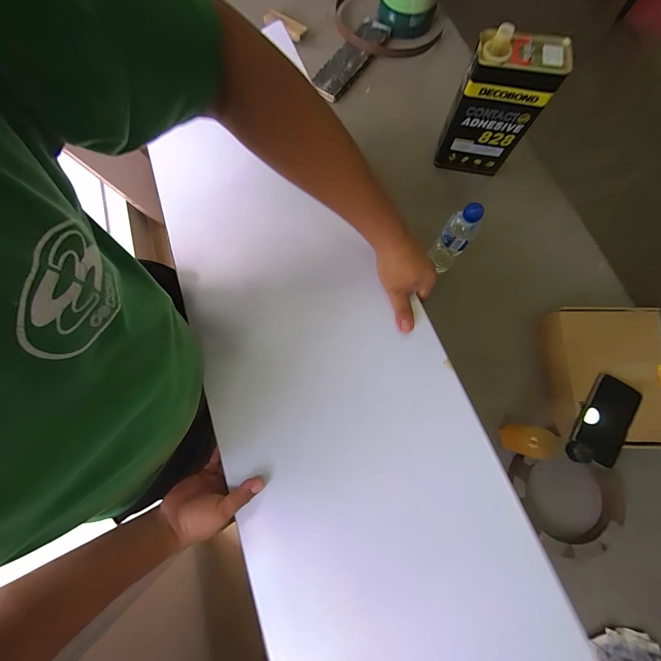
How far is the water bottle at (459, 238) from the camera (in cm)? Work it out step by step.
Edges: (482, 204), (434, 267)
True span ≈ 16.2 cm
Span in pixels = √((482 − 434)² + (267 − 204)²) = 79 px
Focal length ≈ 290 px
Distance = focal length × true span / span in pixels = 290 × 16.2 / 79 = 59.5 cm
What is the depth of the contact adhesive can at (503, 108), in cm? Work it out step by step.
Edges: (533, 33), (477, 174)
True span ≈ 34.1 cm
Span in pixels = √((533 − 477)² + (174 − 33)²) = 152 px
Distance = focal length × true span / span in pixels = 290 × 34.1 / 152 = 65.1 cm
